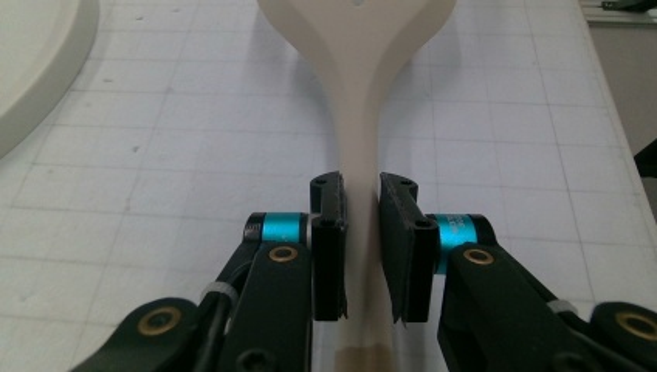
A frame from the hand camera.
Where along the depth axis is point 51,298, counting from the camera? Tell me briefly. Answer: Close to 118 mm.
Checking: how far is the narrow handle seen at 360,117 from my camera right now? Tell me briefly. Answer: Roughly 110 mm from the viewpoint.
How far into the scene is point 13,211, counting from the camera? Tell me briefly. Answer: Roughly 132 mm.
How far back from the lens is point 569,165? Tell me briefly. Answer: Estimated at 128 mm.
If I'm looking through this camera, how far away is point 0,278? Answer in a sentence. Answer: It's about 122 mm away.
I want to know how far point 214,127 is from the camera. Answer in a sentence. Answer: The depth is 144 mm.
